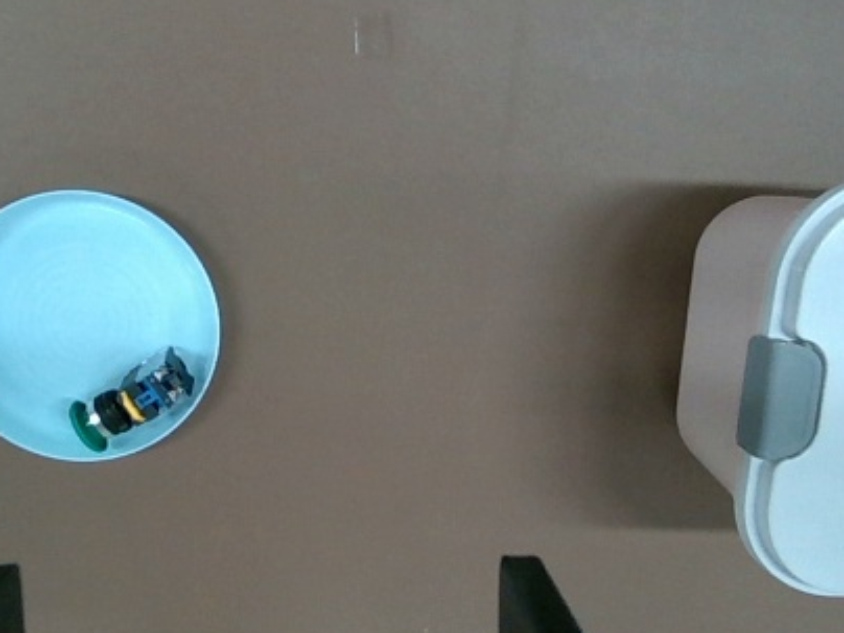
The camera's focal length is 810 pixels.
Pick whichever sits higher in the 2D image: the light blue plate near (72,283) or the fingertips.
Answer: The light blue plate near (72,283)
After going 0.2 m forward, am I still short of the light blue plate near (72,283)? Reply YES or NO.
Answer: YES
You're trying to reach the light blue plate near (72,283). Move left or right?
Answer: Left
